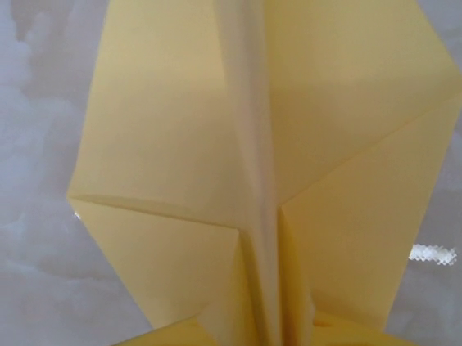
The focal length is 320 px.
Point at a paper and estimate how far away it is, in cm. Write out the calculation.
Pixel: (239, 114)
Edge pixels: (82, 142), (422, 215)
Size in the image = sqrt((422 - 82)**2 + (215 - 142)**2) = 348 px
True size ~ 10.3 cm
Depth = focal length * true size / size in the image = 320 * 10.3 / 348 = 9.5 cm
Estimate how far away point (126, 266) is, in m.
0.093
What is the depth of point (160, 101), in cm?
9.3
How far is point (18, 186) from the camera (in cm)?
9.7
